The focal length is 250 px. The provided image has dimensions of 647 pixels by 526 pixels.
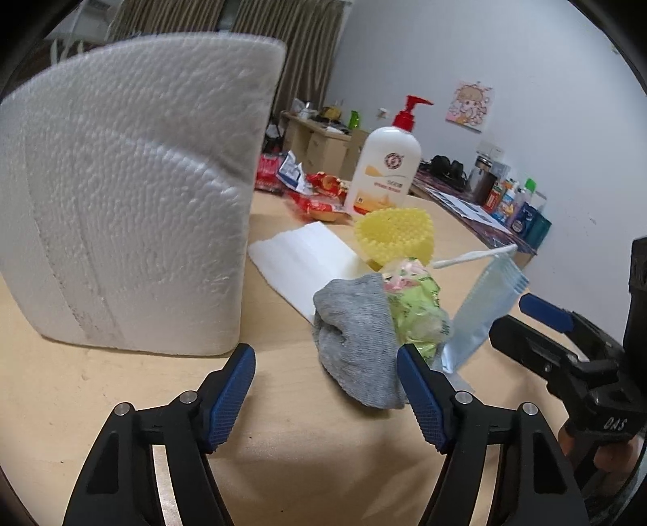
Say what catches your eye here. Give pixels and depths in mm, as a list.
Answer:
- yellow sponge [398, 235]: 172 mm
- large white foam box [134, 194]: 64 mm
- flat white foam sheet [307, 259]: 228 mm
- grey sock [356, 344]: 124 mm
- green snack packet [417, 312]: 125 mm
- blue face mask [481, 312]: 144 mm

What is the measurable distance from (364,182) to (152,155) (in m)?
0.29

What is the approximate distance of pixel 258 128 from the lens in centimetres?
6.8

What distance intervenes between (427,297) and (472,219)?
0.65 metres

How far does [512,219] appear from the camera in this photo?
81.6 cm

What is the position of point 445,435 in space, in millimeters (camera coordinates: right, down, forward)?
(37, 48, 60)

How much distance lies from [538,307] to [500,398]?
0.09 m

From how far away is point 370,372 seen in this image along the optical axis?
11.9cm

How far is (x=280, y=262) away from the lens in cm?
22.0

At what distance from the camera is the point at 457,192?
94.7cm

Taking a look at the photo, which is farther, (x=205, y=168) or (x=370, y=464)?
(x=370, y=464)

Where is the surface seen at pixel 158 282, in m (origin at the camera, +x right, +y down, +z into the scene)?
(-0.073, 0.000, 0.092)

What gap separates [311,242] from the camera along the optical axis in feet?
0.80

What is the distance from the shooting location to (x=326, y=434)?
0.401 ft

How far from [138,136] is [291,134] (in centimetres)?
259.6

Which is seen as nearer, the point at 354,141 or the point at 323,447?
the point at 323,447

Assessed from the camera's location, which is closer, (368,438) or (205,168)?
(205,168)

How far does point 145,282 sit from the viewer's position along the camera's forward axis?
89 mm
